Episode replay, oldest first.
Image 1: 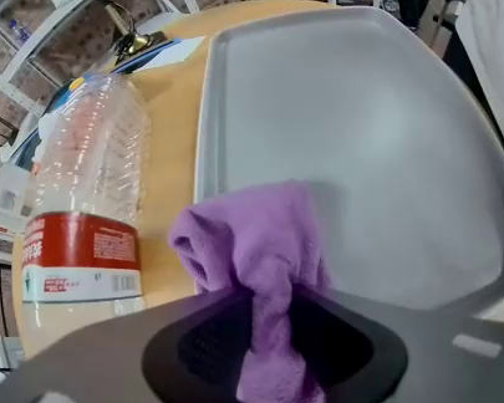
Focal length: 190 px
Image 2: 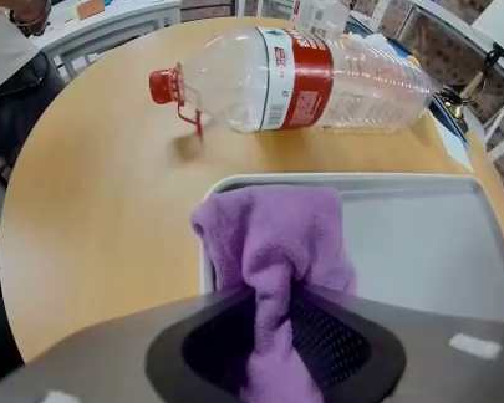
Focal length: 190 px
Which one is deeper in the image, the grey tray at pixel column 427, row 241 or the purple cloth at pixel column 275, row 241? grey tray
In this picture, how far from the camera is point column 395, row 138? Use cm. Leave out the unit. 21.0
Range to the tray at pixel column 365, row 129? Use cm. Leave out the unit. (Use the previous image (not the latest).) 13.1
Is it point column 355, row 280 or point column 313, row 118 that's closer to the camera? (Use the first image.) point column 355, row 280
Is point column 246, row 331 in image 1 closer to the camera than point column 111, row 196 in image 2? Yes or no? yes
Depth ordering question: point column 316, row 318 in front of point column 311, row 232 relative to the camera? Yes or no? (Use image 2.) yes
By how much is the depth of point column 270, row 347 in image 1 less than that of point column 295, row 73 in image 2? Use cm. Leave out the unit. 2.8
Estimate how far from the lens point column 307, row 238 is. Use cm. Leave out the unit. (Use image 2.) 11.0
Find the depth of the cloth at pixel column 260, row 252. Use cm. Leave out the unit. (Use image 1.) 9.7
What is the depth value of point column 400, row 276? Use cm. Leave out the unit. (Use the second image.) 12.2
